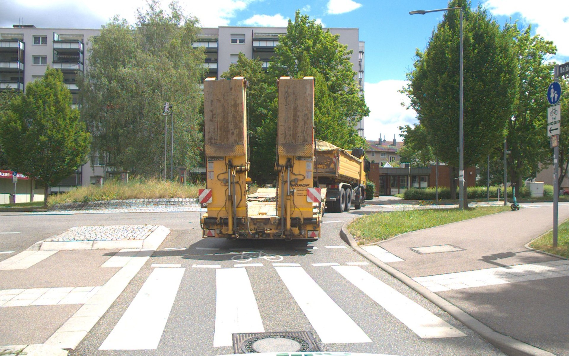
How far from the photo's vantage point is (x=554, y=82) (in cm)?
914

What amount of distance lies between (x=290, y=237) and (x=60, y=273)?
423 centimetres

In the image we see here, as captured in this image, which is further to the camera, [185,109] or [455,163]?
[185,109]

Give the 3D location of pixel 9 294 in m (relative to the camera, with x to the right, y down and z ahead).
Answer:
(-3.60, 1.46, 6.16)

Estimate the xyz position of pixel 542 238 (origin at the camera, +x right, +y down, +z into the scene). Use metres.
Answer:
(5.27, 1.25, 9.98)

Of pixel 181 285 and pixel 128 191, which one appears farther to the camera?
pixel 128 191

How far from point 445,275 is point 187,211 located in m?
14.4

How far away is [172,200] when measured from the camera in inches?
869

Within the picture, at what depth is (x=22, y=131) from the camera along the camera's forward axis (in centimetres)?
3598

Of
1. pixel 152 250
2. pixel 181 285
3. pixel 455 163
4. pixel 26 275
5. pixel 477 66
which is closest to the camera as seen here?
pixel 181 285

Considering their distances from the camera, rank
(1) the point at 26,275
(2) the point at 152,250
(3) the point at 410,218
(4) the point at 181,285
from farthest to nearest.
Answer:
(3) the point at 410,218, (2) the point at 152,250, (1) the point at 26,275, (4) the point at 181,285

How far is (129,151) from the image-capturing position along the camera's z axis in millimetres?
47000

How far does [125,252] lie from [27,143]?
106ft

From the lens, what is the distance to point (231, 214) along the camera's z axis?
9.74 m

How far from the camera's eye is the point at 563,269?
7150mm

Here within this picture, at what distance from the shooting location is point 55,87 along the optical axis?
125ft

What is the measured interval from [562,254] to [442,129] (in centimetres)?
1529

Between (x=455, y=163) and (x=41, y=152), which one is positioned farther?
(x=41, y=152)

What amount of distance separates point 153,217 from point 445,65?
570 inches

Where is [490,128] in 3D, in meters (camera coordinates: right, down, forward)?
(9.26, -2.04, 21.98)

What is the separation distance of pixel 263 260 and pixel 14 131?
33696 mm

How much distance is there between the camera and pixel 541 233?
10849 mm

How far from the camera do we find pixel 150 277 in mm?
7246
